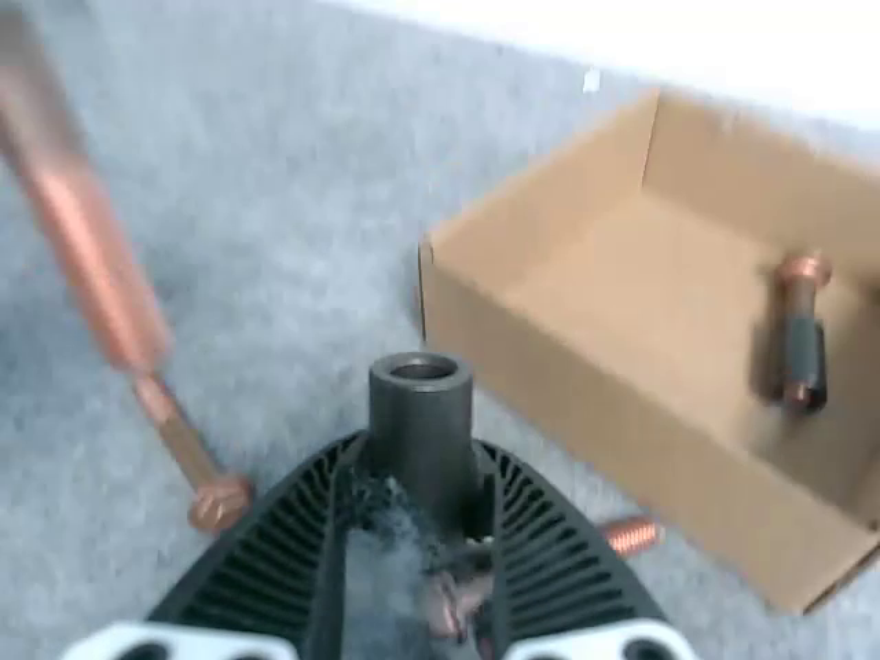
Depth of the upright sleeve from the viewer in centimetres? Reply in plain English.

It's about 10.9 centimeters away.

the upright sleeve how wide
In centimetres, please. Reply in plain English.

The upright sleeve: about 1.6 centimeters.

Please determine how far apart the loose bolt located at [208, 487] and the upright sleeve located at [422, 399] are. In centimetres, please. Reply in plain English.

Estimated: 10.7 centimeters.

